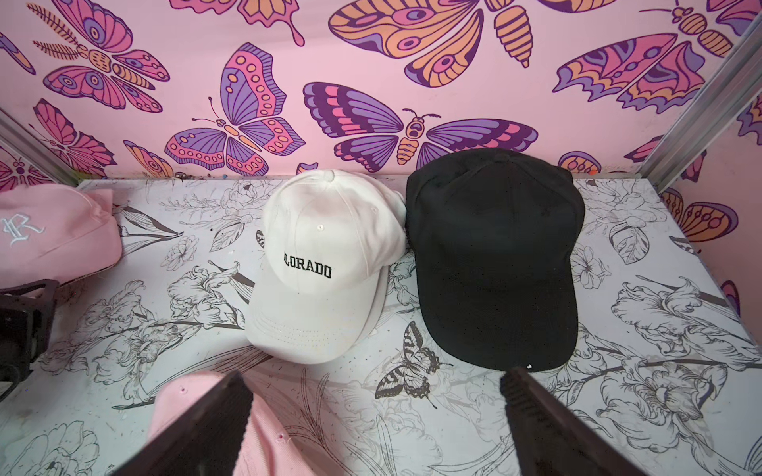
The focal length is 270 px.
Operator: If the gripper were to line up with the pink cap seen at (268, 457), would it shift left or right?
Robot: Left.
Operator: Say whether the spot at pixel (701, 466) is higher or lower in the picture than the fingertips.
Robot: Lower.
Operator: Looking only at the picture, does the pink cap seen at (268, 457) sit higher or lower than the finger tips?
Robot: Lower.
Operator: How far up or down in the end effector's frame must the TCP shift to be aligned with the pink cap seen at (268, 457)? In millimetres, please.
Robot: Down 180 mm.
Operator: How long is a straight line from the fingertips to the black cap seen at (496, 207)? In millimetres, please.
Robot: Roughly 221 mm.
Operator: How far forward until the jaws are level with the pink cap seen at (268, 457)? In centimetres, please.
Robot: Roughly 6.5 cm.
